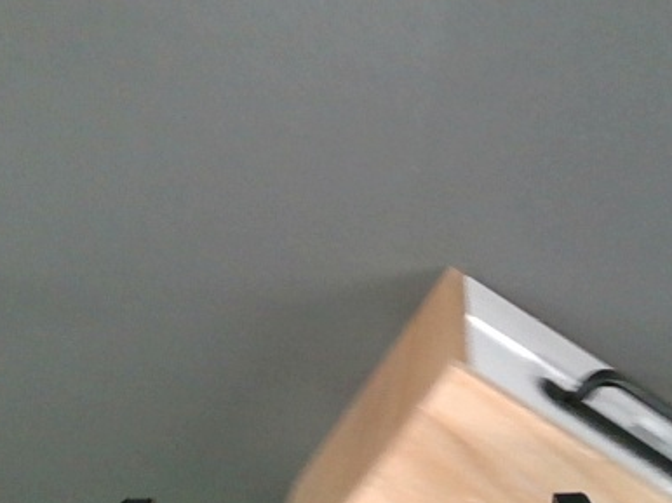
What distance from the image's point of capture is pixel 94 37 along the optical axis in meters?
0.547

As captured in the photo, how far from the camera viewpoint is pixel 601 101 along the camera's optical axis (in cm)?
50.4

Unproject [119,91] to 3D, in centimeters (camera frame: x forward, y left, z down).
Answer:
(55.4, 16.9, -12.5)

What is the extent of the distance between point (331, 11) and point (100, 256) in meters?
0.278

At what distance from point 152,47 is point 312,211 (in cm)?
17.5

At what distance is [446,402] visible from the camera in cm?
35.4

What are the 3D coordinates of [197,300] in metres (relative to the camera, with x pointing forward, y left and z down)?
(0.585, 0.116, 0.042)

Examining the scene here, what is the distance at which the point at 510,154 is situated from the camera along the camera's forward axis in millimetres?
523

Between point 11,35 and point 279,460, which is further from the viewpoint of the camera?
point 279,460

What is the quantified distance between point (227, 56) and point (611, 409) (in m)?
0.378

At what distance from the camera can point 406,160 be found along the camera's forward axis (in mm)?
533

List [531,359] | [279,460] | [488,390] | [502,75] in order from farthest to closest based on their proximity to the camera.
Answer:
1. [279,460]
2. [502,75]
3. [531,359]
4. [488,390]

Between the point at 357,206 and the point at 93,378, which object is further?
the point at 93,378

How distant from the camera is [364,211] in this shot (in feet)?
1.795

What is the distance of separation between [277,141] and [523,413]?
0.978 ft

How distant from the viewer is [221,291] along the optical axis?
0.580 meters

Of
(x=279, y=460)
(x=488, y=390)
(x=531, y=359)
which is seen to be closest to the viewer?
(x=488, y=390)

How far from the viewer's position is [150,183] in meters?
0.567

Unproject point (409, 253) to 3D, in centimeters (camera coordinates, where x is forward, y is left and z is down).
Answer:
(55.0, -6.1, 0.2)

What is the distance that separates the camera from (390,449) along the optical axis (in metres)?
0.366

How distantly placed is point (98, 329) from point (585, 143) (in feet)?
1.436

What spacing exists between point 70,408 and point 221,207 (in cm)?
24.0

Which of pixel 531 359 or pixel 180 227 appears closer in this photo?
pixel 531 359
